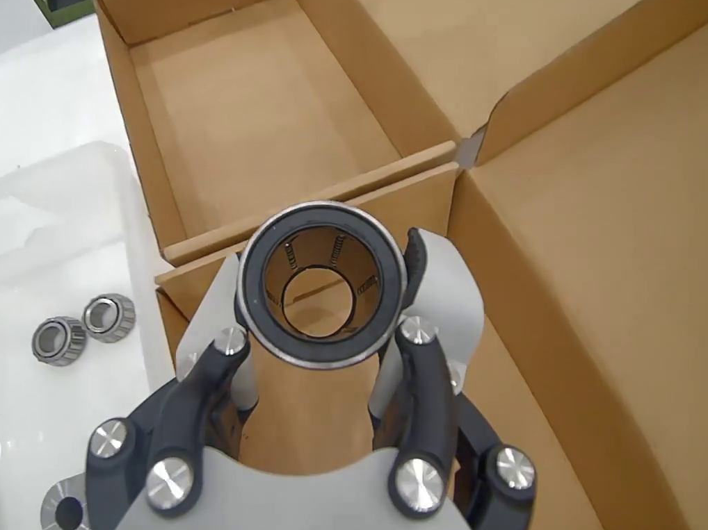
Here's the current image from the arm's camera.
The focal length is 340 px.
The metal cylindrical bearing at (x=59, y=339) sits 26cm from the camera.
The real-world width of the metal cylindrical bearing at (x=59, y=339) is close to 4cm.
